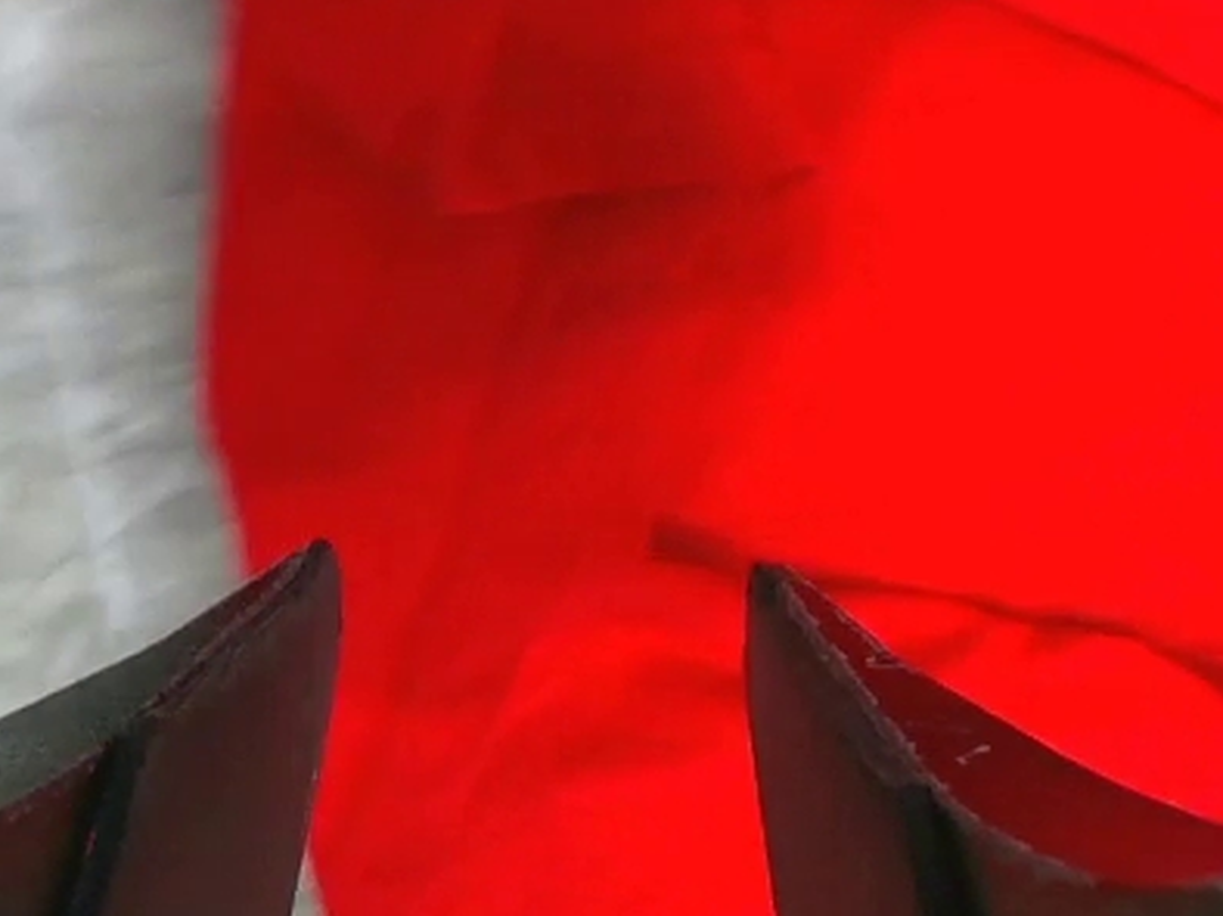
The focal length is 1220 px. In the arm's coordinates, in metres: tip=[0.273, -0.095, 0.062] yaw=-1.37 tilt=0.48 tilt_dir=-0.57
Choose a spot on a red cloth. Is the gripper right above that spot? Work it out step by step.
Red cloth: at (954, 150)
Going straight down, the gripper lands at: (447, 405)
Gap right in the picture ≈ 0.084 m
Gap up in the picture ≈ 0.032 m
Picture right, in the arm's axes = (cos(yaw), sin(yaw)) = (cos(-1.37), sin(-1.37)) = (0.199, -0.980)
Picture up, in the arm's axes = (-sin(yaw), cos(yaw)) = (0.980, 0.199)
Move = gap right × picture right + gap up × picture up = 0.084 × (0.199, -0.980) + 0.032 × (0.980, 0.199) = (0.048, -0.076) m
Goal = tip + move = (0.273, -0.095) + (0.048, -0.076) = (0.321, -0.171) m
Length of the move = √(0.048² + (-0.076)²) = 0.090 m
Lined up (within 0.02 m)? 0.090 ≥ 0.02, so no
